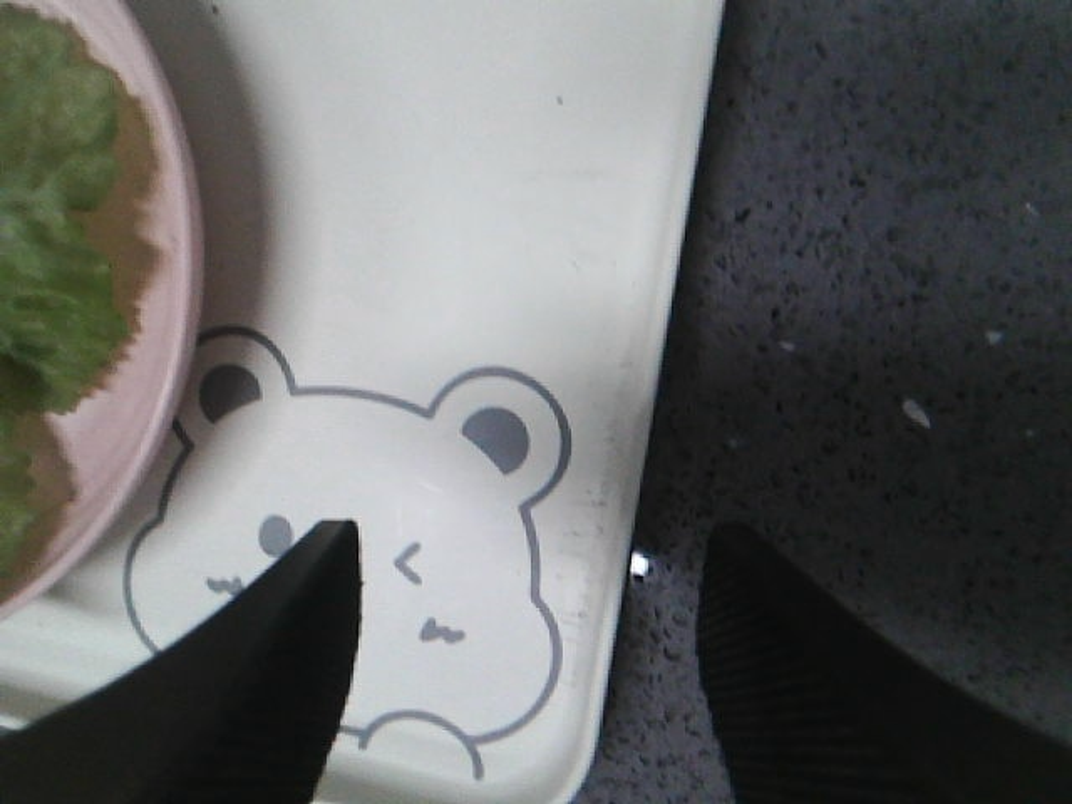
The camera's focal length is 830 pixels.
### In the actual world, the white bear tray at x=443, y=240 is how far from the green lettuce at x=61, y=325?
94 mm

